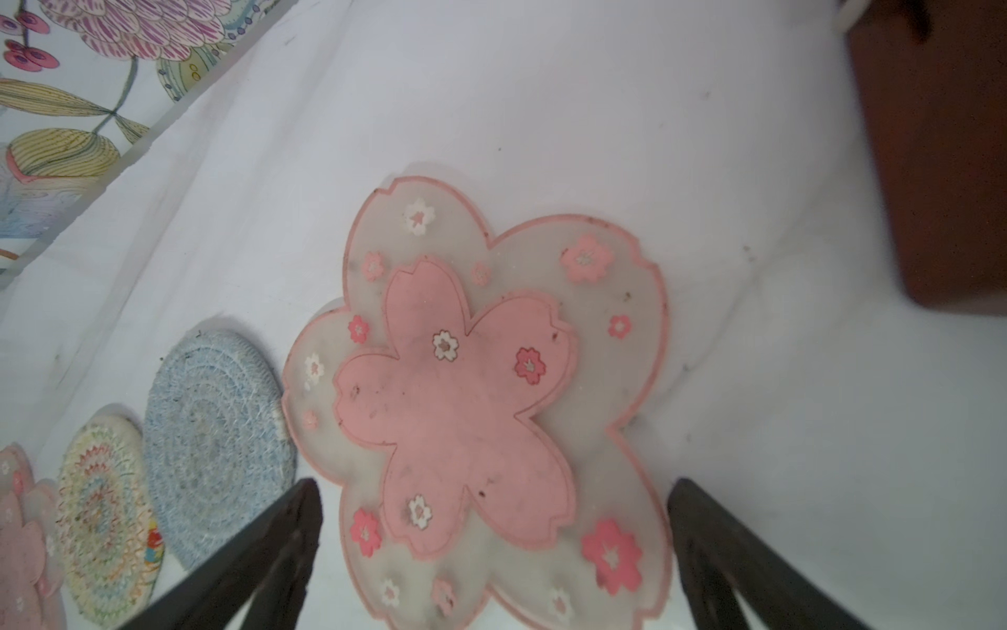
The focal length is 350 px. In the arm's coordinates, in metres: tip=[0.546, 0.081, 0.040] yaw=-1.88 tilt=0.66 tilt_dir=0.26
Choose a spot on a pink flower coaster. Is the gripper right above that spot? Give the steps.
Pink flower coaster: at (467, 388)
Spot straight below the gripper: (513, 468)
Offset right in the image ≈ -0.017 m
Offset up in the image ≈ 0.024 m
Image right, in the arm's axes = (cos(yaw), sin(yaw)) = (cos(-1.88), sin(-1.88)) = (-0.304, -0.953)
Image up, in the arm's axes = (-sin(yaw), cos(yaw)) = (0.953, -0.304)
Move = offset right × image right + offset up × image up = -0.017 × (-0.304, -0.953) + 0.024 × (0.953, -0.304) = (0.028, 0.009) m
Target = tip + move = (0.546, 0.081) + (0.028, 0.009) = (0.574, 0.090) m
Length of the move = √(0.028² + 0.009²) = 0.029 m
Lined up (within 0.02 m)? 0.029 ≥ 0.02, so no
